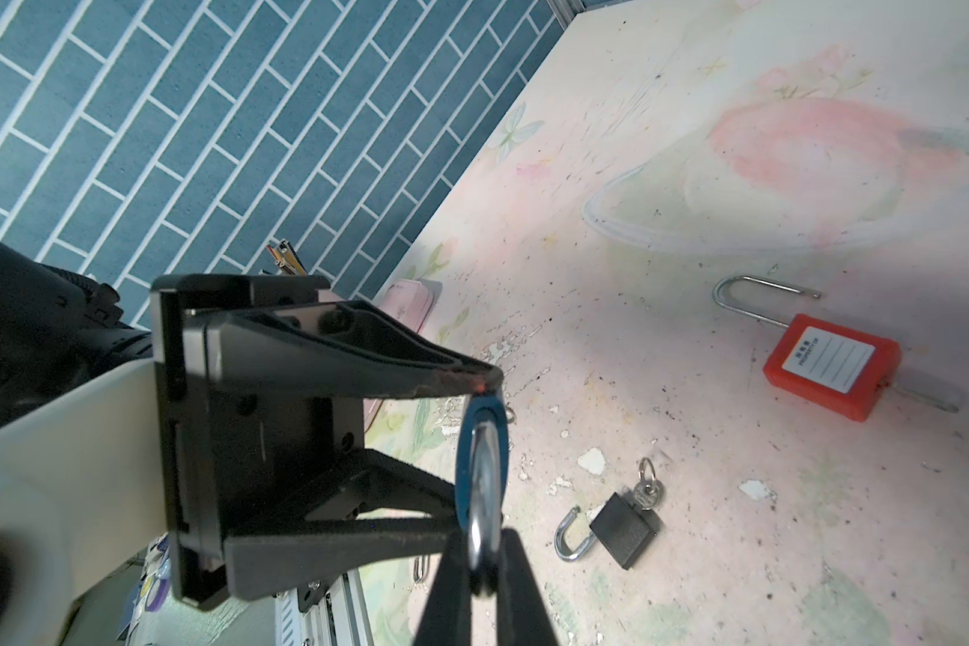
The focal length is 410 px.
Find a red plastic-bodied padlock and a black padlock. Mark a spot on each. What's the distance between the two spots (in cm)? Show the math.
Red plastic-bodied padlock: at (831, 363), depth ≈ 21.4 cm
Black padlock: at (626, 525), depth ≈ 25.4 cm
Offset across the image ≈ 13.6 cm
Depth offset = 25.4 − 21.4 = 4.0 cm
Total distance = √(offset across the image² + depth offset²) = √(13.6² + 4.0²) = 14.2 cm
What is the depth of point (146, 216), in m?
0.565
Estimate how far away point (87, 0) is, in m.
0.463
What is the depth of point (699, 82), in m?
0.404
